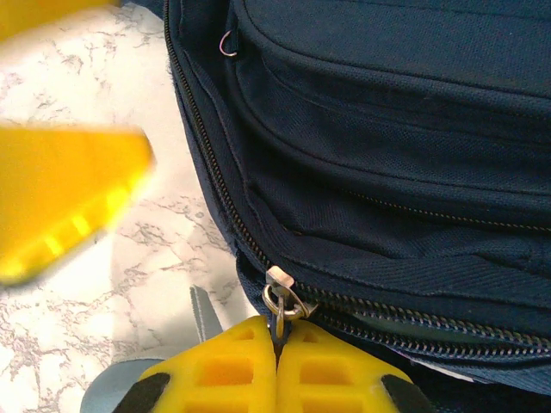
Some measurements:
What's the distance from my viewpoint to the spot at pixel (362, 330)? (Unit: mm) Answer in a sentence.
In camera coordinates, the spot at pixel (362, 330) has a depth of 91 millimeters.
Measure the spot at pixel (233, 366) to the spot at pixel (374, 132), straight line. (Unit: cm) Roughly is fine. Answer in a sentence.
Between the spot at pixel (233, 366) and the spot at pixel (374, 132), the distance is 9 centimeters.
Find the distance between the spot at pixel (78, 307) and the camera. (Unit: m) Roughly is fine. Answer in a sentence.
The spot at pixel (78, 307) is at a depth of 0.22 meters.
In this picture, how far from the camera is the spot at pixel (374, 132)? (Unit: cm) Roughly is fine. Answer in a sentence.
The spot at pixel (374, 132) sits 12 centimeters from the camera.
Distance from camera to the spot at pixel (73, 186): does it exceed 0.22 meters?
no
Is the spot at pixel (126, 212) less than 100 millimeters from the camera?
no
